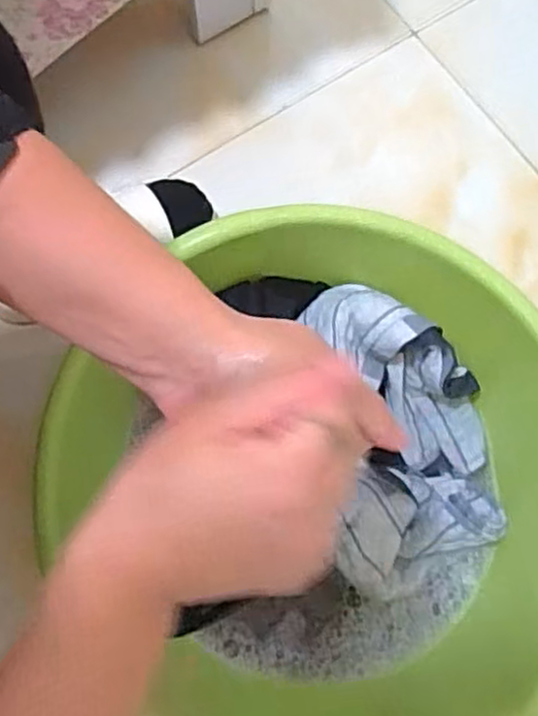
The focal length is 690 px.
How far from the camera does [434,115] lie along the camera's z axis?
0.785 m

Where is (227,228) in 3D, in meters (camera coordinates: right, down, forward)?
(-0.039, -0.122, 0.620)

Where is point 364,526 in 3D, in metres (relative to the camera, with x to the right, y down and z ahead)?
(0.082, 0.144, 0.657)

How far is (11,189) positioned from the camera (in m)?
0.267

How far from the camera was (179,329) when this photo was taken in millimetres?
292

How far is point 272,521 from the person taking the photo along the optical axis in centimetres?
26.4

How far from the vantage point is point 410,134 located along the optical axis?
0.783 m

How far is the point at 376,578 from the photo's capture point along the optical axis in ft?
2.143

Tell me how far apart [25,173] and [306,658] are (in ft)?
1.801

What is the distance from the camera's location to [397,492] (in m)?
0.688

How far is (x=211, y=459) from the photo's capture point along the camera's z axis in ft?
0.873

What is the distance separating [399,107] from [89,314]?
623 millimetres

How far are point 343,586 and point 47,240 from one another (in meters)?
0.504

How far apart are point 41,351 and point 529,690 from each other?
553 mm

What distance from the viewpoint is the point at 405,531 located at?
0.682 metres

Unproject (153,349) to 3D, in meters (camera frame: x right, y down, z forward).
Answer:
(-0.051, -0.005, 0.297)

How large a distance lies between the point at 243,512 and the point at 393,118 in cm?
64.5

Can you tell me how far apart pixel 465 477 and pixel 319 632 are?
0.201 meters
